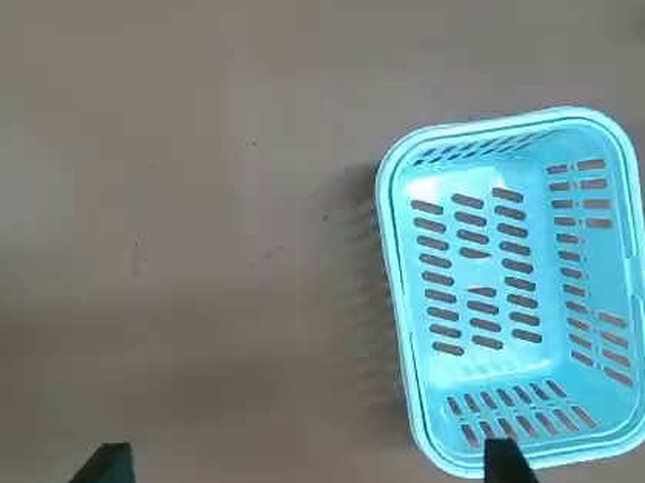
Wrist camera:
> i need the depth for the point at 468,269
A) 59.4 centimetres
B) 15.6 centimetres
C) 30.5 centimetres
A
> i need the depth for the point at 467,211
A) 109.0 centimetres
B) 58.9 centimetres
B
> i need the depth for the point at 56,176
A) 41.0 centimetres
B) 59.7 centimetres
B
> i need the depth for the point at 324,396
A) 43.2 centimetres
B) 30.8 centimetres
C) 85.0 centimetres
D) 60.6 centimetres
D
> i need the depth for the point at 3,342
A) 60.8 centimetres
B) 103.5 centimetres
A
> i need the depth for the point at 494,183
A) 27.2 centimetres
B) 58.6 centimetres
B
